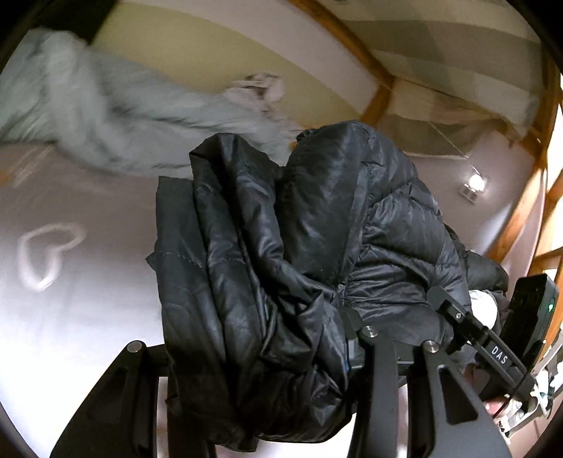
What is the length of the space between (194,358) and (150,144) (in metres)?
0.524

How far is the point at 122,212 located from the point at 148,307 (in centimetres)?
20.3

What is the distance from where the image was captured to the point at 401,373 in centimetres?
6.1

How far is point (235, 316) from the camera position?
7.5 cm

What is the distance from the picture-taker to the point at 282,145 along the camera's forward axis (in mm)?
630

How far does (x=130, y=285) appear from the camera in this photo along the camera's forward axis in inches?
9.16

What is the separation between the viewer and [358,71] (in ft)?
2.878

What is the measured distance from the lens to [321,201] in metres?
0.099

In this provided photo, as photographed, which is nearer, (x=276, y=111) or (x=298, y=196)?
(x=298, y=196)

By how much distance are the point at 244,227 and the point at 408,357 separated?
8.7cm

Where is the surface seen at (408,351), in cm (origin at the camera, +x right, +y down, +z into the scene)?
(5.0, 4.5, 6.4)

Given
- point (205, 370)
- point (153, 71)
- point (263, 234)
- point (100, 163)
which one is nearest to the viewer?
point (205, 370)

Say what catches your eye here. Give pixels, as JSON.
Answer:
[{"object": "pale blue garment", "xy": [106, 116]}]

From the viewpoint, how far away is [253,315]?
77mm

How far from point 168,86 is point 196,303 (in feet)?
2.000

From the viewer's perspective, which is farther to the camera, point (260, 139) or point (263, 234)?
point (260, 139)

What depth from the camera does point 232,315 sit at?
0.075 metres

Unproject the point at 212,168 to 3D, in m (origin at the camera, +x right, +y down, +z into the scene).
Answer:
(-0.037, -0.037, 0.111)
